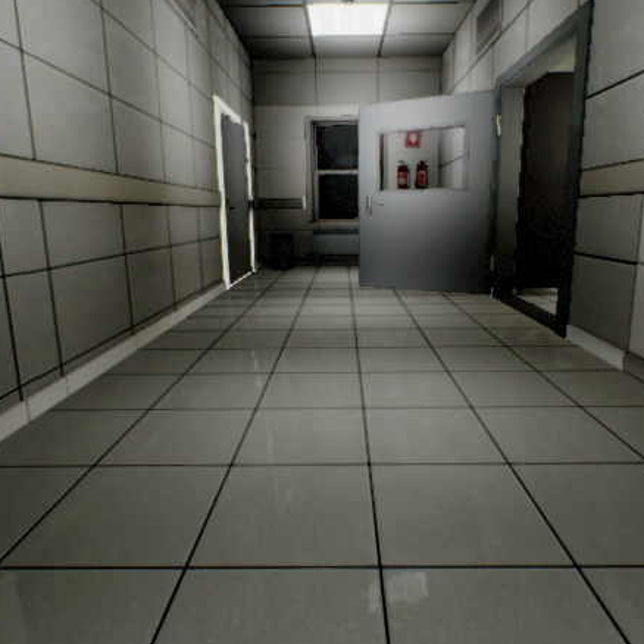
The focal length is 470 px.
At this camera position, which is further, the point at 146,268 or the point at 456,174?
the point at 456,174

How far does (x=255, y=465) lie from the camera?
1736 millimetres

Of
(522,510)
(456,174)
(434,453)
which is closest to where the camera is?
(522,510)

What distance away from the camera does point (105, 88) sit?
2808mm

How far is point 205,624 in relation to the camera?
1086 mm

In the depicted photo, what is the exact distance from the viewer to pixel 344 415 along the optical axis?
2132 millimetres

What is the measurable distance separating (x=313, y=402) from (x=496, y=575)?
1.22 m

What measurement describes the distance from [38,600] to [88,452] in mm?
753

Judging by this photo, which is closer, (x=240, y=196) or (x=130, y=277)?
(x=130, y=277)

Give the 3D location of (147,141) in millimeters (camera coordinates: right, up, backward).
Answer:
(-1270, 1324, -3425)

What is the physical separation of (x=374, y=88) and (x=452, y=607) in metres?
7.68

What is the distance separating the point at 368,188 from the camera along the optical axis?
17.2 feet

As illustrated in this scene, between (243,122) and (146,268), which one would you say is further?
(243,122)

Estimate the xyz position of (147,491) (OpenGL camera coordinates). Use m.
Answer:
(-0.57, -0.55, -1.59)

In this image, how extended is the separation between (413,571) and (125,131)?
3.06 meters

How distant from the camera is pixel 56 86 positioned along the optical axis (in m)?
2.34

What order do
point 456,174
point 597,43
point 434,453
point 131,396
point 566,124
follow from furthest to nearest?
1. point 456,174
2. point 566,124
3. point 597,43
4. point 131,396
5. point 434,453

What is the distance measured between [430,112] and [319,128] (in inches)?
131

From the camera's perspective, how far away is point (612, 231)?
270 cm

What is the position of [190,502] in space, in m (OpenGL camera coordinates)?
(-0.41, -0.57, -1.53)

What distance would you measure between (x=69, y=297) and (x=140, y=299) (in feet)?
2.79

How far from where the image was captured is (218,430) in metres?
2.02

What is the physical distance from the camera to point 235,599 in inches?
45.3
